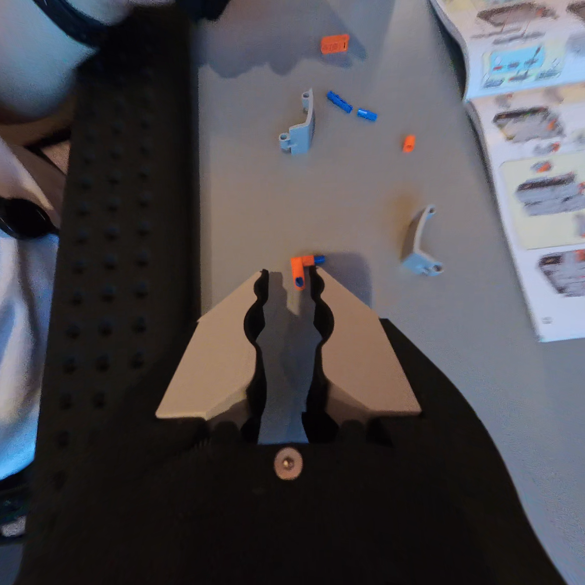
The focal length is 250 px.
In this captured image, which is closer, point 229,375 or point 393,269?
point 229,375

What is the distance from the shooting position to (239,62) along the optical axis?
0.22 meters

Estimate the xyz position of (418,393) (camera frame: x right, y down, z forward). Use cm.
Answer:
(3.5, 2.8, 6.8)

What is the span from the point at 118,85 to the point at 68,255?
0.14 meters

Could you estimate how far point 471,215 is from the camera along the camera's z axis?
0.17m

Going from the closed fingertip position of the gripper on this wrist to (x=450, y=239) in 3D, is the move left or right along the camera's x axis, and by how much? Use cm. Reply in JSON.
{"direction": "right", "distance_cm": 11.2}

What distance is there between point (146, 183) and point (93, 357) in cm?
12.2

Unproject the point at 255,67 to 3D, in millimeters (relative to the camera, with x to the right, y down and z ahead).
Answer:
(-33, -198, 216)

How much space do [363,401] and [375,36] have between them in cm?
29.5

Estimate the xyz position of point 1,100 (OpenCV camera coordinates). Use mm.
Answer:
(-275, -181, 232)

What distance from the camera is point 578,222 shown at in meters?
0.17

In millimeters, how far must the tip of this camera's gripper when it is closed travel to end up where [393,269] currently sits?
75

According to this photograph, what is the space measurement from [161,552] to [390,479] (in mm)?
41

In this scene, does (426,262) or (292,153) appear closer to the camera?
(426,262)

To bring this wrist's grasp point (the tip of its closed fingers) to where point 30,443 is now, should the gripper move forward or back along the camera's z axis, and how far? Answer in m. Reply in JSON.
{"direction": "forward", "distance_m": 0.060}

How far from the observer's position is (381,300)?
168mm

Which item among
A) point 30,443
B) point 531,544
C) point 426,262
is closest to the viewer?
point 531,544

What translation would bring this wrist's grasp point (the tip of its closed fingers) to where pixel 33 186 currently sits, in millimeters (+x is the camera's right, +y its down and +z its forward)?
(-215, -76, 52)

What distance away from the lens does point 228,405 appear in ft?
0.22

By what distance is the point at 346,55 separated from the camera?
0.21 metres

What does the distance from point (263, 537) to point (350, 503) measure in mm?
16

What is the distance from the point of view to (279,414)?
0.519ft

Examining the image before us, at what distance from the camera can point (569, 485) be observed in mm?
138

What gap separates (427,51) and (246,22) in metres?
0.16

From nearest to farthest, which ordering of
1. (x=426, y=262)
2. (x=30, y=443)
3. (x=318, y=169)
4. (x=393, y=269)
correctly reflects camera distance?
(x=426, y=262) → (x=393, y=269) → (x=318, y=169) → (x=30, y=443)

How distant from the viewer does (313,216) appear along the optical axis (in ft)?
0.60
